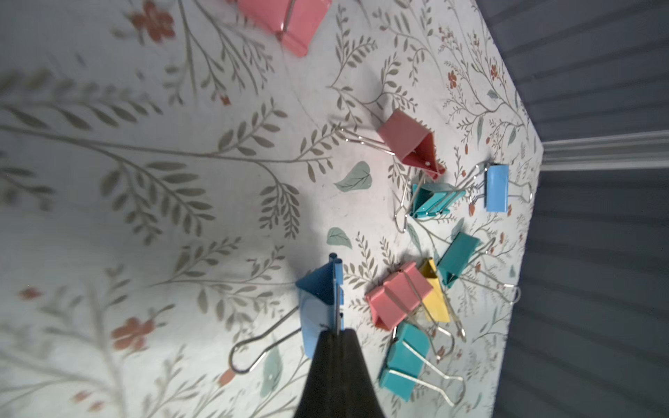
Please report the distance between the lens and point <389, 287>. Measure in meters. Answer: 0.174
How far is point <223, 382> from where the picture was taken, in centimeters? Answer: 11.6
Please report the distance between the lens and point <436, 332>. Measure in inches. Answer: 9.3
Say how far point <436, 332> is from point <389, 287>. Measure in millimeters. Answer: 108
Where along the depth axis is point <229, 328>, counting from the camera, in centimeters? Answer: 11.5
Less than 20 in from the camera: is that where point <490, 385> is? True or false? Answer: True.
